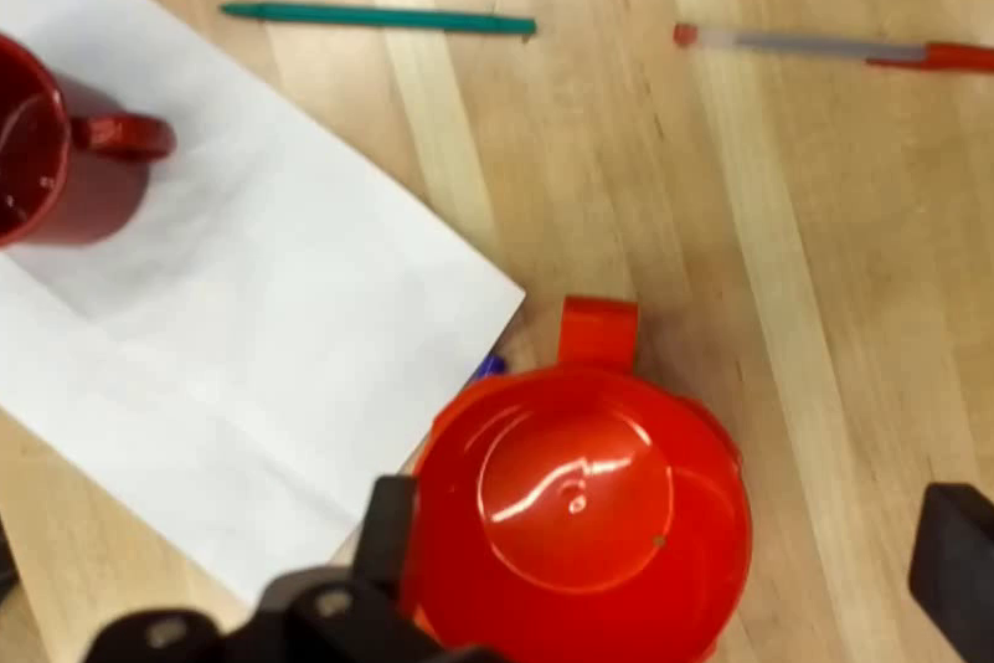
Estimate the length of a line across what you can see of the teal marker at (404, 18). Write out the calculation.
Real span ≈ 14.8 cm
Endpoints: (220, 8), (534, 26)
Apparent span = sqrt((534 - 220)^2 + (26 - 8)^2) = 315 px
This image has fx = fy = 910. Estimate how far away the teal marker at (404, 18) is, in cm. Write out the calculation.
Depth = focal length * real span / apparent span = 910 * 14.8 / 315 = 42.8 cm
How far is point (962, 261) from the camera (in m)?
0.411
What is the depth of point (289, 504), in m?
0.446
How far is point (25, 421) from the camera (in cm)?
45.9
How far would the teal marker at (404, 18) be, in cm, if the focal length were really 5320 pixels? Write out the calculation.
Depth = focal length * real span / apparent span = 5320 * 14.8 / 315 = 250.0 cm
